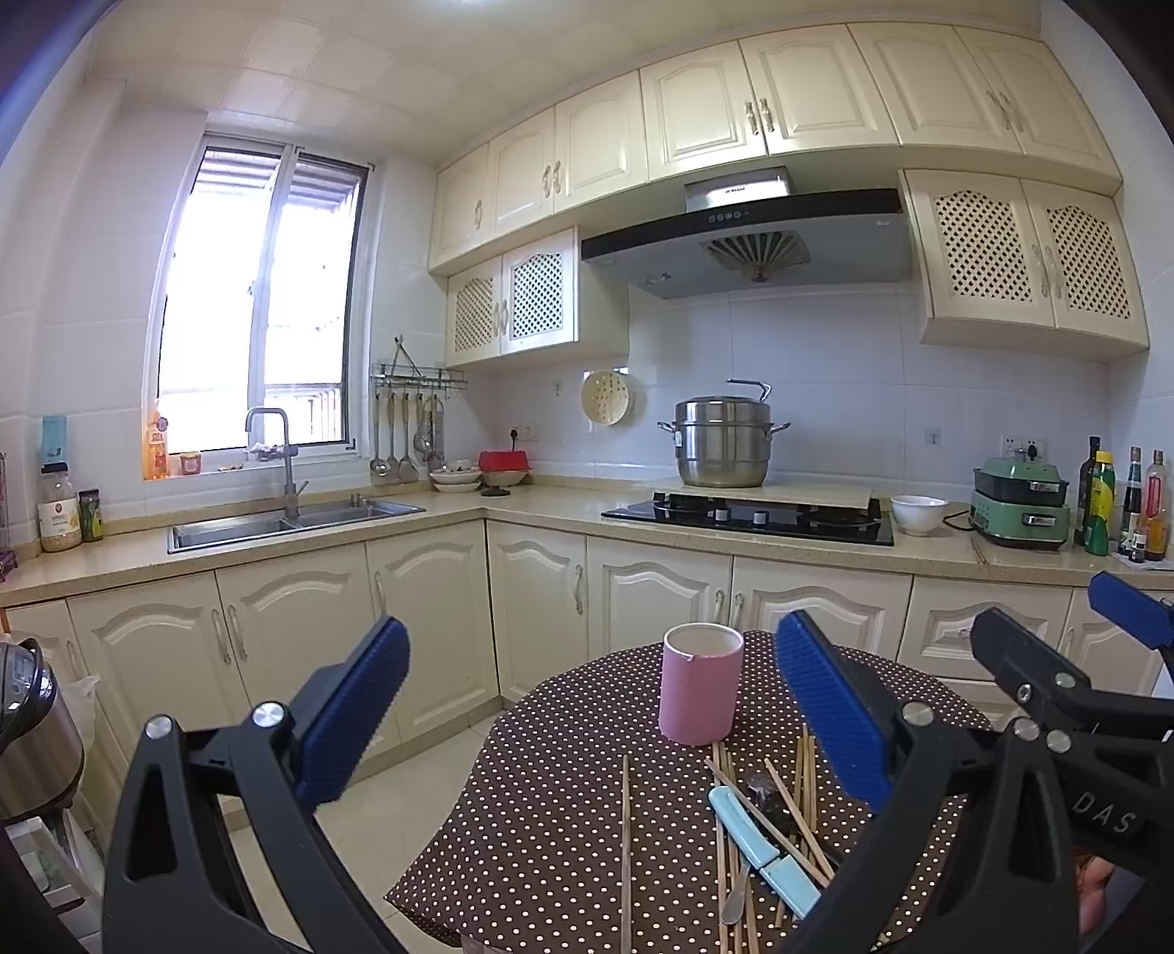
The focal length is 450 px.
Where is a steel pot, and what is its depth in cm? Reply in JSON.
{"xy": [723, 435], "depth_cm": 115.4}
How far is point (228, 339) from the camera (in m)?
1.198
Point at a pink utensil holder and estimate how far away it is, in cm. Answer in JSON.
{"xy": [690, 710], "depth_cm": 39.7}
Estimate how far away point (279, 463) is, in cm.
132.8
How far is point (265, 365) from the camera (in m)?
1.351
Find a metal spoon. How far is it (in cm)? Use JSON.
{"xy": [409, 475], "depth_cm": 179.1}
